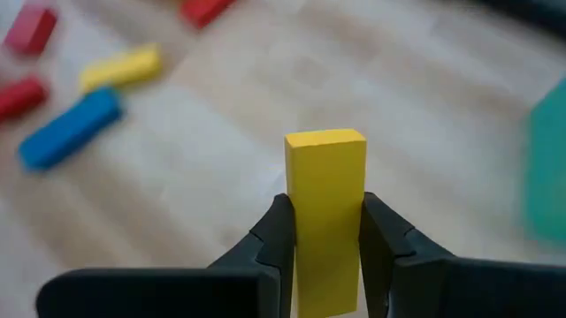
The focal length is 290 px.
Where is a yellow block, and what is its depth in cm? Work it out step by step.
Position in the image: (134, 66)
Edge pixels: (80, 84), (160, 57)
Size in pixels = sqrt((160 - 80)^2 + (84 - 57)^2) = 84 px
Real size: about 7.8 cm
Depth = focal length * real size / size in pixels = 290 * 7.8 / 84 = 26.9 cm
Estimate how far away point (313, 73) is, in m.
0.259
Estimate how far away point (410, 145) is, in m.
0.228
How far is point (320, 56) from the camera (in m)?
0.264
